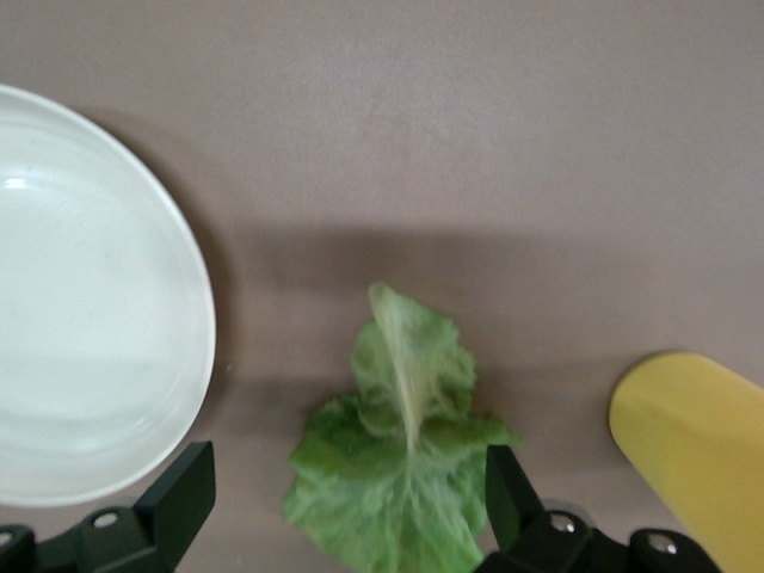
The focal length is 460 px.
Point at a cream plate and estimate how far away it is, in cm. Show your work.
Pixel: (108, 313)
Endpoints: (107, 134), (107, 494)
Span in the image = 494 − 134 = 360 px
Real span ≈ 17.4 cm
Distance = focal length × real span / span in the image = 460 × 17.4 / 360 = 22.2 cm
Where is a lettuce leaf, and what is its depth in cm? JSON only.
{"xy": [386, 494], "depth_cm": 23.2}
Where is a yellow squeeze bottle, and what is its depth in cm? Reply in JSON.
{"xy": [685, 417], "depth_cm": 19.0}
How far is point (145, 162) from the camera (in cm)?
21.7
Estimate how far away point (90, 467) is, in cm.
23.9
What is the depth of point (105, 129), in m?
0.214
